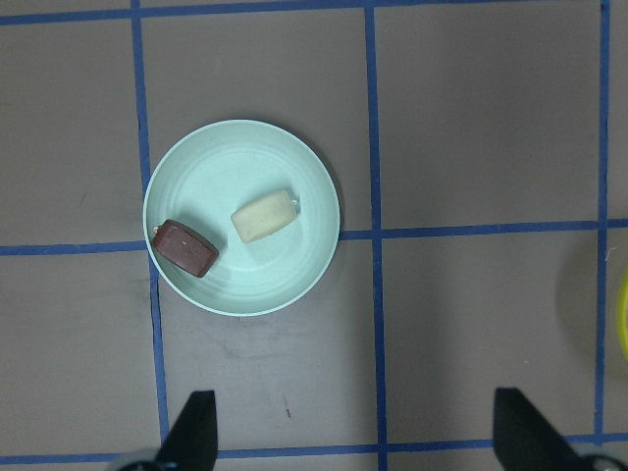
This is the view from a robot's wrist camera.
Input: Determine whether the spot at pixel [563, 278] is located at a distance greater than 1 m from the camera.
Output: No
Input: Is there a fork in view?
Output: No, there is no fork in view.
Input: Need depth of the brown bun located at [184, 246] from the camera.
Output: 0.445 m
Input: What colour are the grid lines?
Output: The grid lines are dark blue.
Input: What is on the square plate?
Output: The plate is round, not square, and it holds two small blocky items.
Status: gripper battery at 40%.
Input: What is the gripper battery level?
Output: The gripper battery is at 40%.
